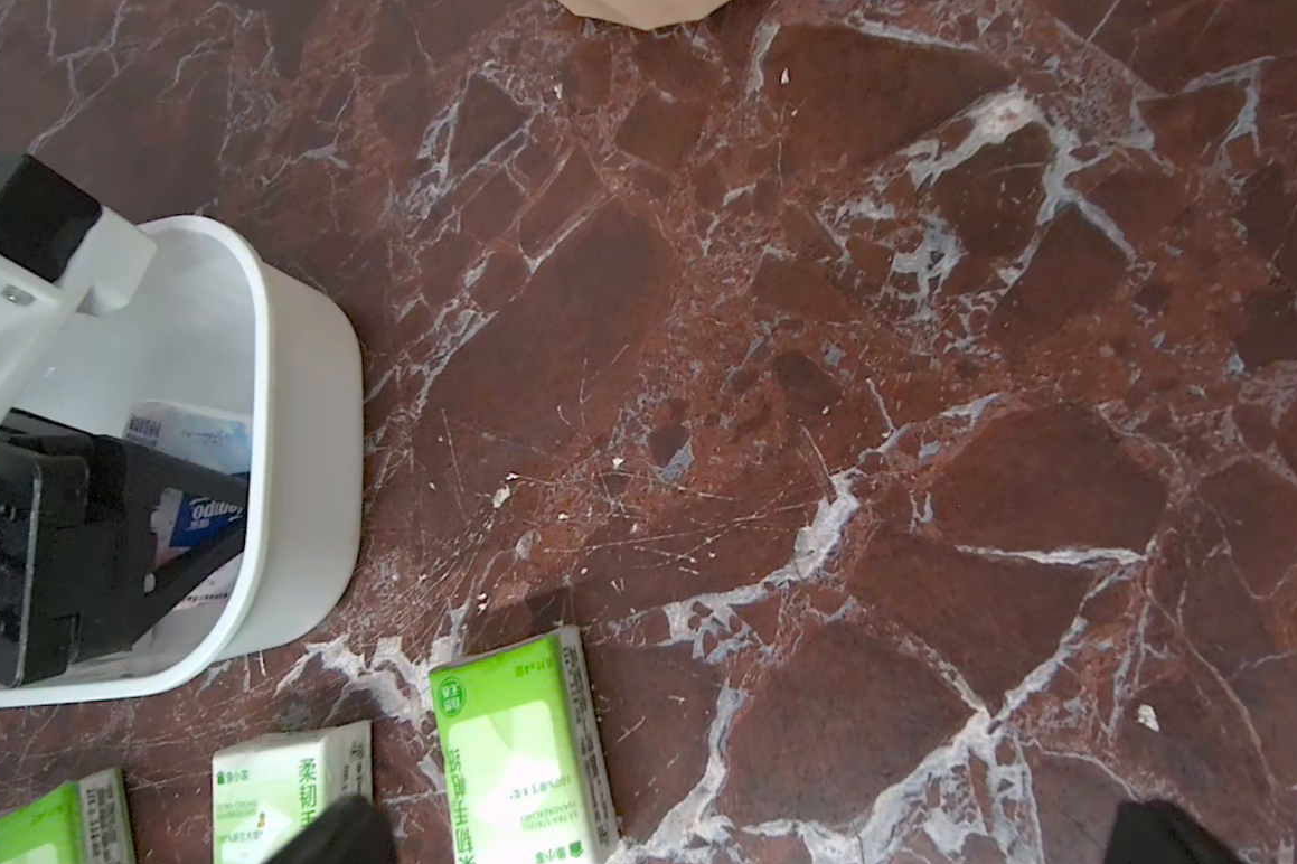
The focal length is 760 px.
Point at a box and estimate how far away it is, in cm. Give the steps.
Location: (516, 703)
Edges: (447, 780), (600, 749)
Span in pixels = sqrt((600 - 447)^2 + (780 - 749)^2) = 156 px
Actual span ≈ 5.3 cm
Depth = focal length * actual span / span in pixels = 760 * 5.3 / 156 = 25.8 cm
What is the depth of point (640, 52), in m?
0.327
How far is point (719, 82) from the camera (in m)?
0.315
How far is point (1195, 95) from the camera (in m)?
0.265
